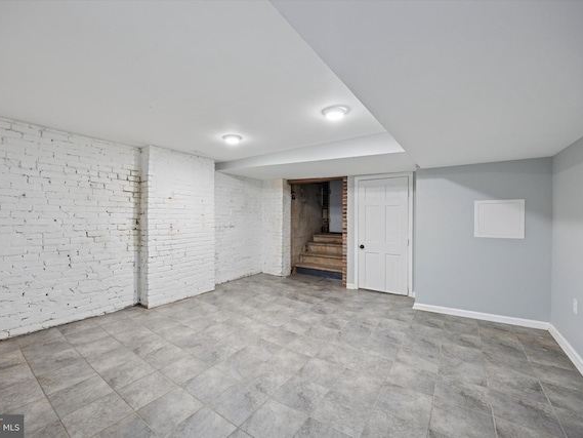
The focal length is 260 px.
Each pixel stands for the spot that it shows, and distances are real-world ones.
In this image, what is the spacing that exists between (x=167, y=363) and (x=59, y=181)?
264cm

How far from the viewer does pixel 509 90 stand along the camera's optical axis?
1.59m

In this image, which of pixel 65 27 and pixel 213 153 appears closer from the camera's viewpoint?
pixel 65 27

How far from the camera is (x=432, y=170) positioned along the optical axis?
3.99 meters

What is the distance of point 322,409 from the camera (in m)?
1.94

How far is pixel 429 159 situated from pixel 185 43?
9.95 feet

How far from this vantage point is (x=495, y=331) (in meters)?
3.32

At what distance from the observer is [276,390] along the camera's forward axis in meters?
2.13

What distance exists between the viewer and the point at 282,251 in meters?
6.11

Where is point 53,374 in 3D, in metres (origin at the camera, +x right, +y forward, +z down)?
(-2.10, 2.23, 1.38)

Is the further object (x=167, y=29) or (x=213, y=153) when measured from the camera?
(x=213, y=153)

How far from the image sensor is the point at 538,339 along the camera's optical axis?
10.3 ft

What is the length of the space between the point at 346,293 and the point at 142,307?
3410 millimetres

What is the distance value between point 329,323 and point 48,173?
399 cm

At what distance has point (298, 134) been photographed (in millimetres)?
3404

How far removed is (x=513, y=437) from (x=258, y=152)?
13.4 ft

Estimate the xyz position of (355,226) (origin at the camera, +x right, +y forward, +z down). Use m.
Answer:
(1.24, 5.28, 0.14)

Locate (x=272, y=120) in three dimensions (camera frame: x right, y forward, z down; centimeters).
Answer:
(-22, 288, -108)

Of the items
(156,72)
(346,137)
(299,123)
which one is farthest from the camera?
(346,137)

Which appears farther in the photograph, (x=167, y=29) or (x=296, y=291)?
(x=296, y=291)

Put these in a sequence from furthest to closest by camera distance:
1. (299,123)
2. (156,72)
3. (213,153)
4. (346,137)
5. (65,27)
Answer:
(213,153) → (346,137) → (299,123) → (156,72) → (65,27)

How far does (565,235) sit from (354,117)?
265 cm

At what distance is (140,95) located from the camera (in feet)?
7.43
